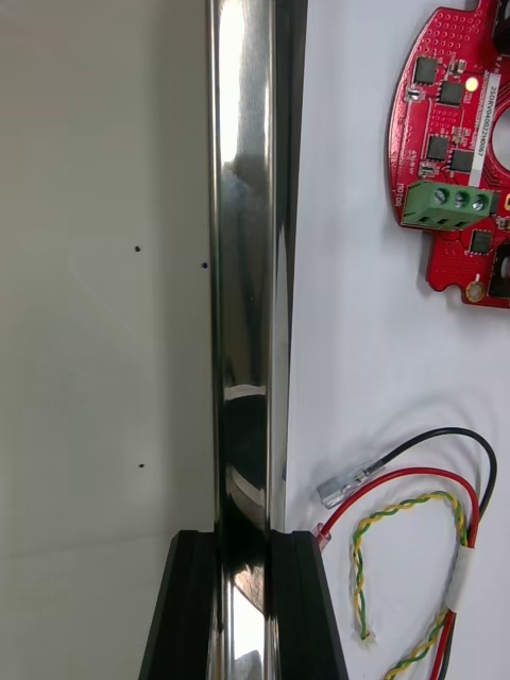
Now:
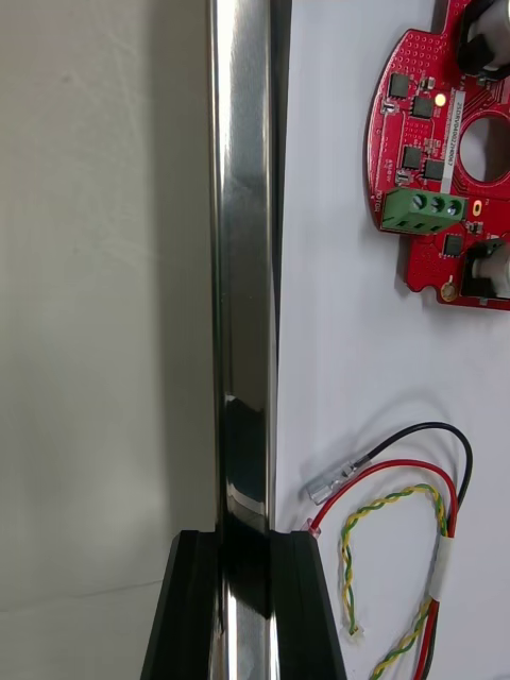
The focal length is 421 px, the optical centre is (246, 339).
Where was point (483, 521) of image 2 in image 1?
out of view
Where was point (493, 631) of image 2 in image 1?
out of view
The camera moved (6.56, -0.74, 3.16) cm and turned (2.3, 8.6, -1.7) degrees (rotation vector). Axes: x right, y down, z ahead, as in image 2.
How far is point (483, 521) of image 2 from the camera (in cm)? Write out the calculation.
Match in image 1: out of view, so can't triangulate
Depth by eye ≈ 16.7 cm
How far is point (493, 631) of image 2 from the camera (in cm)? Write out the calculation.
Match in image 1: out of view, so can't triangulate
Depth by eye ≈ 17.9 cm
